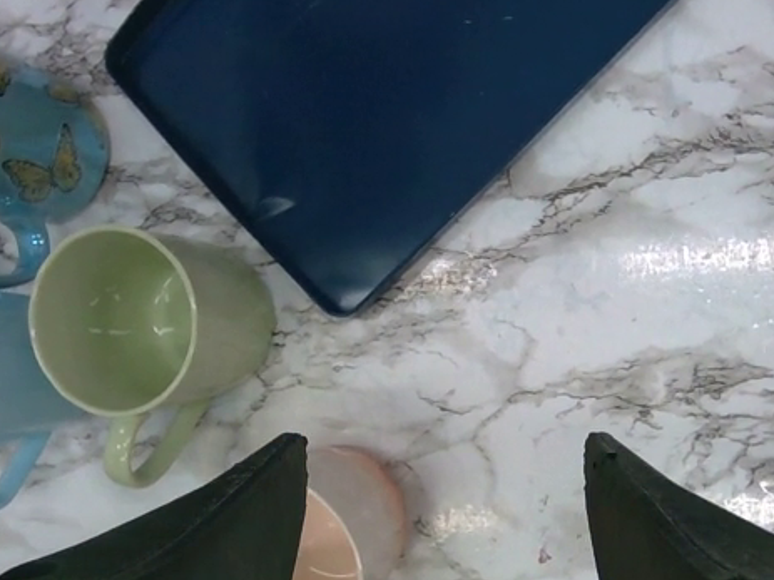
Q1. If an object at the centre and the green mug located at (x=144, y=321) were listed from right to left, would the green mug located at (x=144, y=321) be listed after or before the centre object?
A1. after

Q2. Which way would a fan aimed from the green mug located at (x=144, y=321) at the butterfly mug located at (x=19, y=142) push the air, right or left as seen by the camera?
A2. left

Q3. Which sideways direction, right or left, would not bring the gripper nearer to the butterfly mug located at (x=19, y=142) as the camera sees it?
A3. right

